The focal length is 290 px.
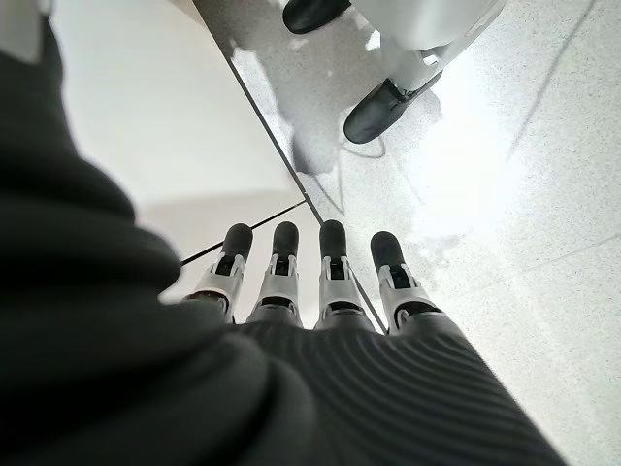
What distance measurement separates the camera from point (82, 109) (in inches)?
8.29

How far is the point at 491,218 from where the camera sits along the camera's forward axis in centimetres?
49.9

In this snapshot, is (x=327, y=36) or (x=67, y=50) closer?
(x=67, y=50)

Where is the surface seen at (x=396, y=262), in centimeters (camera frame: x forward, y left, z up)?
(11.4, -4.4, -1.1)

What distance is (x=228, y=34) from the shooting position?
595 mm

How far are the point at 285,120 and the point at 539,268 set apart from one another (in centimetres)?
53.2

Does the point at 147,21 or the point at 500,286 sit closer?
the point at 147,21

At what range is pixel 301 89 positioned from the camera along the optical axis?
0.571 metres

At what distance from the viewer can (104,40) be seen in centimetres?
26.8

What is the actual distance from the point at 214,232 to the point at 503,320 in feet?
1.827

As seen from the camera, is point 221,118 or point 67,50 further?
point 221,118

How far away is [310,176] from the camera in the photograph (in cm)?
60.2

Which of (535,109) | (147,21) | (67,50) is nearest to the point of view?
(67,50)

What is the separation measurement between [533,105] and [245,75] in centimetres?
51.2

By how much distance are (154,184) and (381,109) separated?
1.246 feet

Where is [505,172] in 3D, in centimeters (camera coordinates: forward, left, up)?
(47.7, -36.5, 10.3)

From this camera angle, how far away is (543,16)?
411 millimetres

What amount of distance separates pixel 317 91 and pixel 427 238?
0.352 m

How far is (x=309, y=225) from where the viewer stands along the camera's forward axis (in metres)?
0.475

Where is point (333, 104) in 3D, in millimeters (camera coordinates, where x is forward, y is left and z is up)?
(560, -94, 252)

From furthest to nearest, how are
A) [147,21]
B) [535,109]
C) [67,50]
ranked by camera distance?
[535,109], [147,21], [67,50]

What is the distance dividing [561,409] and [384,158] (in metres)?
0.578

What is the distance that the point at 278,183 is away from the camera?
46.0 cm
